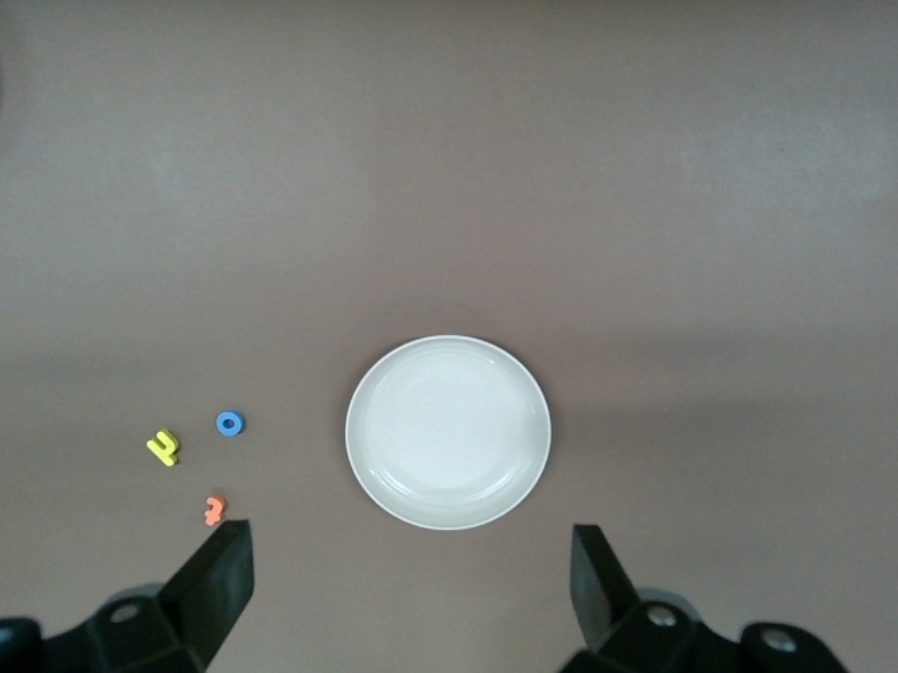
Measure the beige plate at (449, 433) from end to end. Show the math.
Actual size ~ 20.1 cm
Edge pixels: (344, 433), (552, 433)
Size in the image = 552 - 344 = 208 px
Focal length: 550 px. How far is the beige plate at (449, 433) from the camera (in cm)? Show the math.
Distance = focal length * actual size / size in the image = 550 * 20.1 / 208 = 53.1 cm
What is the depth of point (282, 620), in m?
0.59
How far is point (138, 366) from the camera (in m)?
0.54
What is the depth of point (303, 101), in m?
0.49
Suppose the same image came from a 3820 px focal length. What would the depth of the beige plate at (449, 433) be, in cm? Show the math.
Distance = focal length * actual size / size in the image = 3820 * 20.1 / 208 = 369.1 cm
